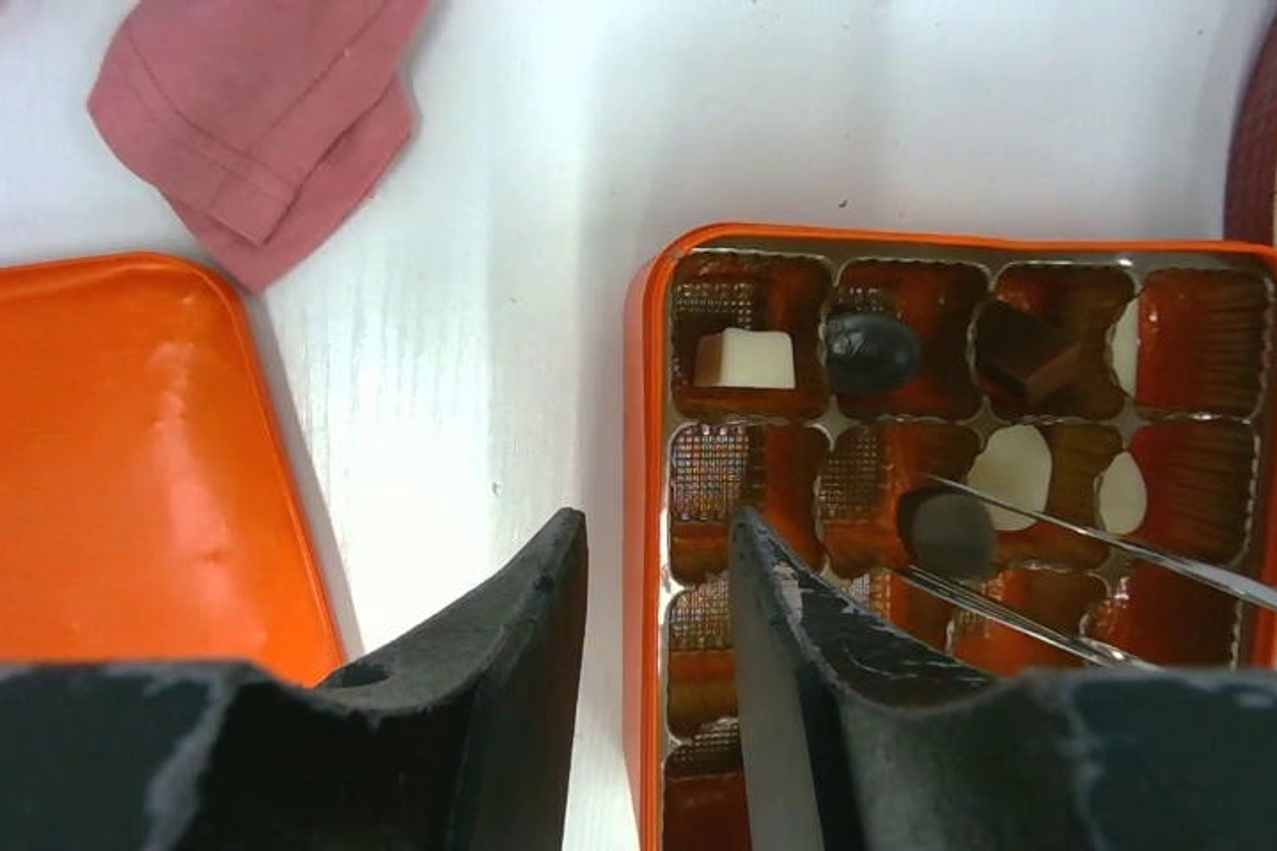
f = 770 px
Q1. Is the chocolate at pixel (1027, 350) too wide for the fingers, given they open to 20 mm? (Y/N)
A1. Y

Q2. For a robot that picked up the white block at pixel (745, 359), which way would it carry it to reach the pink cloth at pixel (249, 105), left or right in the frame?
A2. left

Q3. With the chocolate at pixel (1027, 350) as reference, answer right or left: where is the white block at pixel (745, 359) in the image?
A3. left

Q4. I need the orange lid at pixel (109, 541) at the white block at pixel (745, 359). Do I move it left or right in the picture?
A4. right

